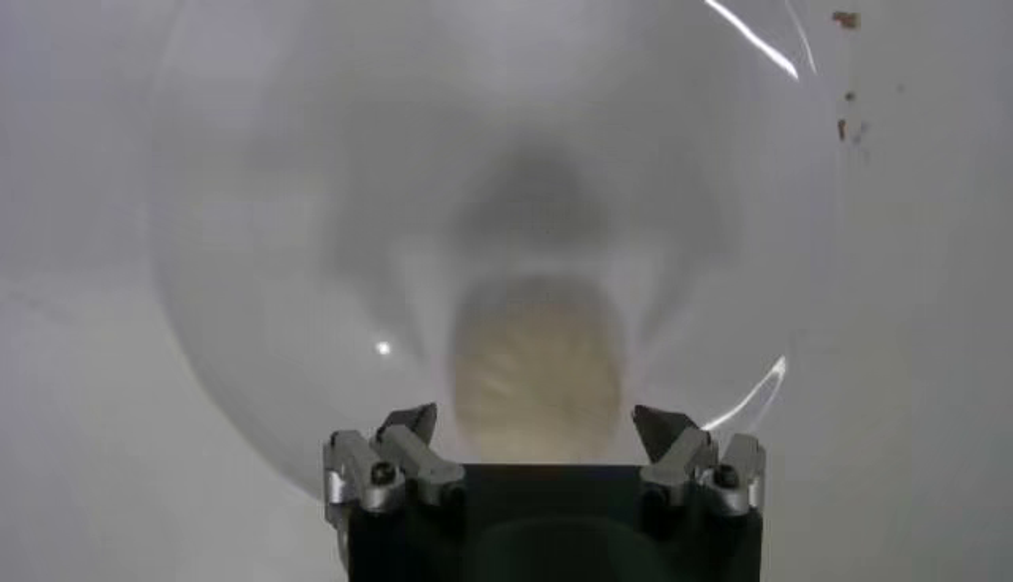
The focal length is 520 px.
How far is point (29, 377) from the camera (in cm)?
24.4
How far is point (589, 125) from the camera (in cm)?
25.6
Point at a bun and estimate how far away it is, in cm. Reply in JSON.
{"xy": [535, 370], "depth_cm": 26.3}
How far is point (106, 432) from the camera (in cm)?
25.1
